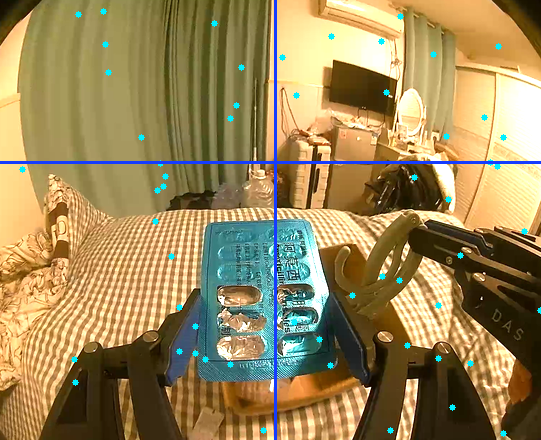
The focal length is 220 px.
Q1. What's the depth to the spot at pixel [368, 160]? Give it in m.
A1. 1.78 m

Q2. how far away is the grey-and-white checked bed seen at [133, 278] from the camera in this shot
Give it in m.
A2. 0.38 m

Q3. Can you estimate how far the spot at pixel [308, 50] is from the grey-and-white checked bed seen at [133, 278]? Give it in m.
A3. 2.19 m

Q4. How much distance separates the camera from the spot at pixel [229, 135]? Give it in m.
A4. 1.98 m

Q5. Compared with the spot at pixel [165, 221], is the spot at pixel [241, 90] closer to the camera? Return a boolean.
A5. False

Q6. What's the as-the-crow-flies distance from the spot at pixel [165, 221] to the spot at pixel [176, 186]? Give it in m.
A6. 1.71 m

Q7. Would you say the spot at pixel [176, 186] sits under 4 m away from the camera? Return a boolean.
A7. True

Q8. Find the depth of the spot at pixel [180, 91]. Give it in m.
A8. 1.67 m

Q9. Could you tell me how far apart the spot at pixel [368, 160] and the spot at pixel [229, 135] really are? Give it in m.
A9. 1.31 m

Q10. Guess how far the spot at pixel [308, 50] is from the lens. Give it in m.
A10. 1.59 m

